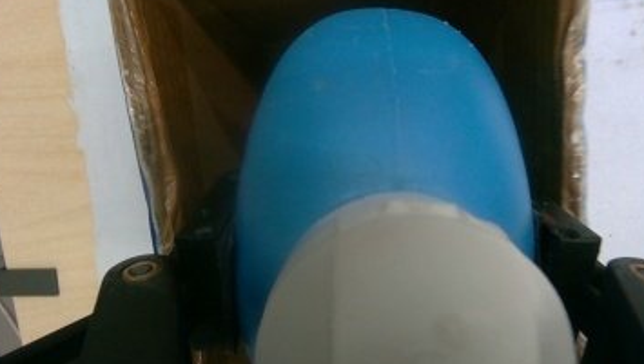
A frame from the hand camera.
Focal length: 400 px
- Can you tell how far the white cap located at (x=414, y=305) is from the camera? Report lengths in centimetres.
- 5.1 cm
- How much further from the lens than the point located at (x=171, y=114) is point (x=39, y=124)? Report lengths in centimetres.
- 17.8 cm
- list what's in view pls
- Blue bottle, white cap, open cardboard box, black gripper jaws, light wood surface
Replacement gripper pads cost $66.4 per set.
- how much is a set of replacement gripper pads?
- A set costs $66.4.
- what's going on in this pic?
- A black gripper has its jaws on either side of a blue bottle with a white cap, over an open cardboard box.
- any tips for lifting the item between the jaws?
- Grip its sides evenly and lift it straight up so it clears the walls around it.
